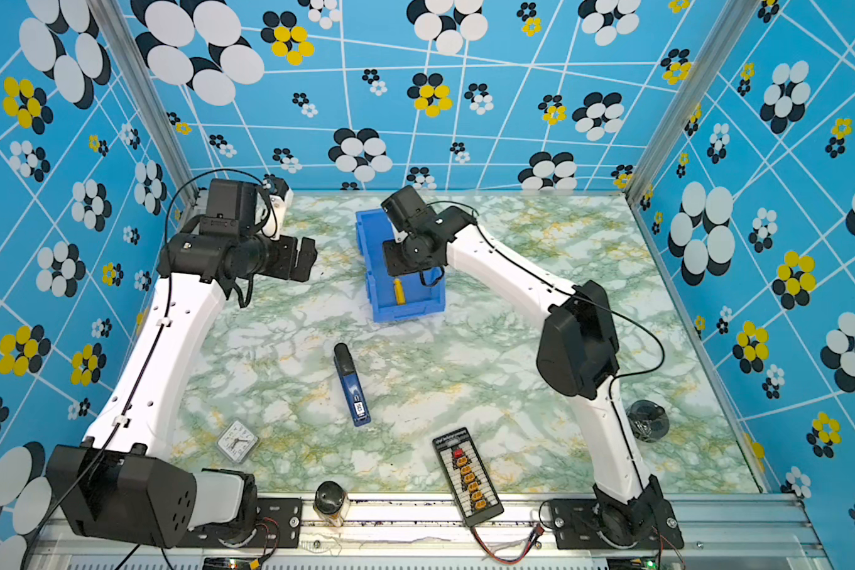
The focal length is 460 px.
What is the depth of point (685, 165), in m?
1.060
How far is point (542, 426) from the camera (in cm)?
85.1
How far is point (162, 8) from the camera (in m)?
0.890
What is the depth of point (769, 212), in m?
0.831
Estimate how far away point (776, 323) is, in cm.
81.5
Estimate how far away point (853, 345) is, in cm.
68.2
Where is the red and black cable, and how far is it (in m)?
(539, 530), 0.738 m
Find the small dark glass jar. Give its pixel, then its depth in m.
(330, 499), 0.678 m
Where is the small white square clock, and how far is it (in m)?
(237, 441), 0.815 m
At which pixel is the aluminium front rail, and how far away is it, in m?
(491, 542), 0.735 m
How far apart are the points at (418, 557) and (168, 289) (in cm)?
58.4
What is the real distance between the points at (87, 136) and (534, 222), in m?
0.992
